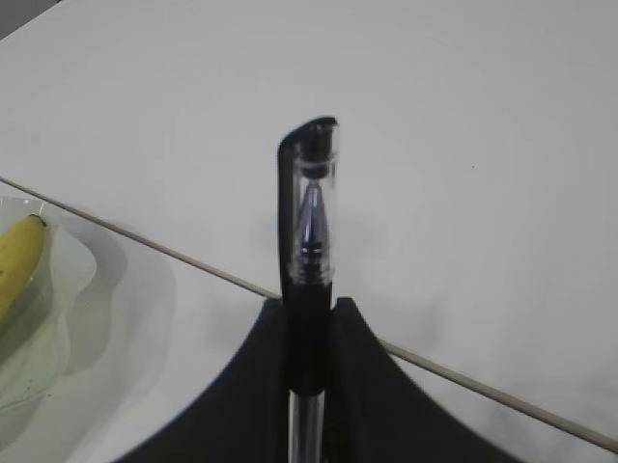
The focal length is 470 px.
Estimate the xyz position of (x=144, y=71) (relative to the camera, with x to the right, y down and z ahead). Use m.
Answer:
(-0.201, -0.171, 0.576)

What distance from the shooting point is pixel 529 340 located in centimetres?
32.7

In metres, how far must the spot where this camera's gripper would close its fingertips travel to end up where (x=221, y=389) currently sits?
0.045

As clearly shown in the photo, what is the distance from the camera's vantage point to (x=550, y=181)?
1.378 ft

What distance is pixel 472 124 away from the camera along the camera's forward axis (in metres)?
0.476

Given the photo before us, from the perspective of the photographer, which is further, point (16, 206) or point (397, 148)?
point (397, 148)

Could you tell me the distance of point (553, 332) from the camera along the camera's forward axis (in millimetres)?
330

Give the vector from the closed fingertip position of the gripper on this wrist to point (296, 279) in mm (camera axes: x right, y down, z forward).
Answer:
(-2, -11, -16)

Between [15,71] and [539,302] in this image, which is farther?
[15,71]

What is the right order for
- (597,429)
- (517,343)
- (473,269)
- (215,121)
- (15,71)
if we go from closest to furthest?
(597,429) < (517,343) < (473,269) < (215,121) < (15,71)

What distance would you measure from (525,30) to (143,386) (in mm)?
565

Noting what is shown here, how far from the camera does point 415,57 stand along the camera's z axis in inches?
22.00

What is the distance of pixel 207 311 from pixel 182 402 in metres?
0.068

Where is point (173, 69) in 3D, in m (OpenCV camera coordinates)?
(-0.166, -0.173, 0.575)

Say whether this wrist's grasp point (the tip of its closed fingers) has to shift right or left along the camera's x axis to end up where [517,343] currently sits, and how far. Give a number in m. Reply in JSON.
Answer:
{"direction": "right", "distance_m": 0.142}

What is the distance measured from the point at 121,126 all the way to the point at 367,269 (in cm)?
31.6

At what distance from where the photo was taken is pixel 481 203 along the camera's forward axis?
410 mm

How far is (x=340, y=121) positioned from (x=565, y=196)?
22.1 cm

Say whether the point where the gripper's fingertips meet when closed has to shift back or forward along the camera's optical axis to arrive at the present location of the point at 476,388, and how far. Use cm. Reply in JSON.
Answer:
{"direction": "forward", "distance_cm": 18.8}

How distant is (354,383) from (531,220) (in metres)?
0.361

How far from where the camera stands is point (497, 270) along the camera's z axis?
365 millimetres

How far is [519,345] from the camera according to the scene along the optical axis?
326 millimetres

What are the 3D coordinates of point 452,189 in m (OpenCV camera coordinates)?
(0.126, -0.021, 0.422)

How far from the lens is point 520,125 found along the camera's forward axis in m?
0.469

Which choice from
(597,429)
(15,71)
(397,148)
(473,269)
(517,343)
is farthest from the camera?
(15,71)

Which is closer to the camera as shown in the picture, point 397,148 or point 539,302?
point 539,302

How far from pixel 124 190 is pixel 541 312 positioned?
36.9 cm
